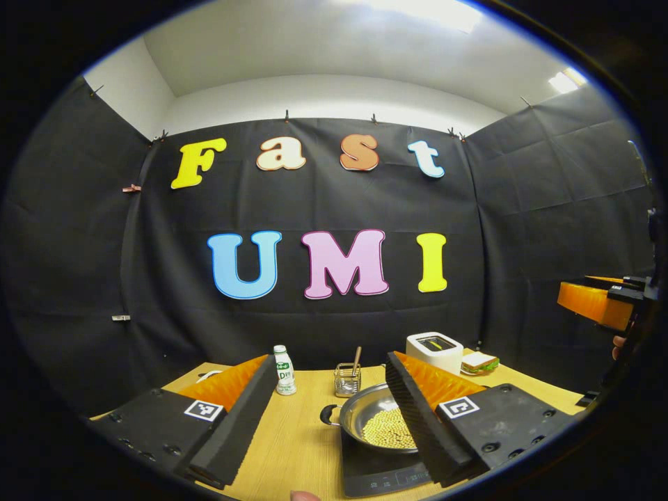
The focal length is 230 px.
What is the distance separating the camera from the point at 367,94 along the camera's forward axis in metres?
1.208

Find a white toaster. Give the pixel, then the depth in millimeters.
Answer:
[435, 351], 484 millimeters

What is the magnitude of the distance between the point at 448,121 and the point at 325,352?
1.749 meters

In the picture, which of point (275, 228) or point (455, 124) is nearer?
point (275, 228)

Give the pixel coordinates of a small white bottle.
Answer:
(282, 370)

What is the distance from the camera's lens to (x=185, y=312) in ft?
2.580

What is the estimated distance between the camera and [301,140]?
39.21 inches

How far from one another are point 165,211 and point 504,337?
68.98 inches

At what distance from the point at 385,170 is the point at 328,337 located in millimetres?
917

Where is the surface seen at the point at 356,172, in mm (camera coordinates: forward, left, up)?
(998, -109, 419)

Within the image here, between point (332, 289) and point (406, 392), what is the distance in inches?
32.60

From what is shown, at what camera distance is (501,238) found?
876 mm

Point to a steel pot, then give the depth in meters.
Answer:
(371,418), 0.342 meters

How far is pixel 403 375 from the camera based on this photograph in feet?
0.312

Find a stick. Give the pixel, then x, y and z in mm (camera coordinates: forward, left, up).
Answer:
[358, 356], at (611, -76, -369)

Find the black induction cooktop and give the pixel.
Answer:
[374,472]

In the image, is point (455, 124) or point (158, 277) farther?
point (455, 124)

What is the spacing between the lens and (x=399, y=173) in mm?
1010

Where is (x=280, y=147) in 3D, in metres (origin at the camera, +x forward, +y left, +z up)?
(0.973, 0.264, 0.583)

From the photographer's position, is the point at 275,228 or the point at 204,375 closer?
the point at 204,375

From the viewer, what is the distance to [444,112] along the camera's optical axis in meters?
1.162

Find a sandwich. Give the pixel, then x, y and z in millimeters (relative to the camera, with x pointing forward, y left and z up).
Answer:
(479, 362), at (505, -460, -396)

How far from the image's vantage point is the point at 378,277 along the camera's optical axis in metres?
0.931
